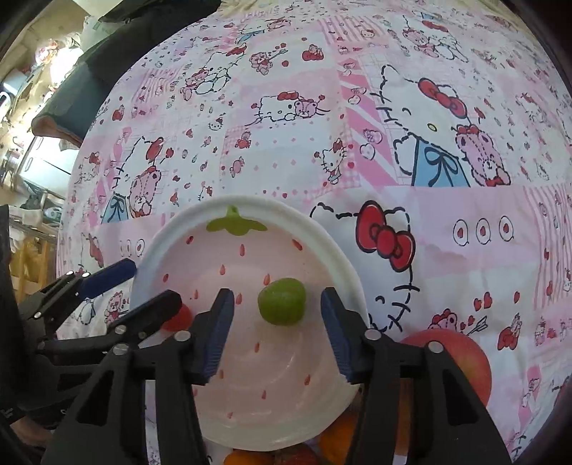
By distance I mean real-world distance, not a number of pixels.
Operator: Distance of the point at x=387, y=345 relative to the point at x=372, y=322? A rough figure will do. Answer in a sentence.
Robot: The straight-line distance between the point at x=372, y=322 and the point at x=387, y=345 is 66 mm.
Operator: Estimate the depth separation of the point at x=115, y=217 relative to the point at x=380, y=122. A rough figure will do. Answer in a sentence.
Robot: The offset in depth of the point at x=115, y=217 relative to the point at x=380, y=122 is 72 mm.
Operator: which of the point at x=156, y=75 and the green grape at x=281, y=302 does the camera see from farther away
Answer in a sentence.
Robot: Of the point at x=156, y=75 and the green grape at x=281, y=302, the more remote from the camera is the point at x=156, y=75.
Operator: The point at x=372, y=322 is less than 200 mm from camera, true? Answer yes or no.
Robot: yes
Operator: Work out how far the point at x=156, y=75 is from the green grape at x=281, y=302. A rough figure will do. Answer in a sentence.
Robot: Measured in 3D, the distance from the point at x=156, y=75 to the green grape at x=281, y=302 is 439 mm.
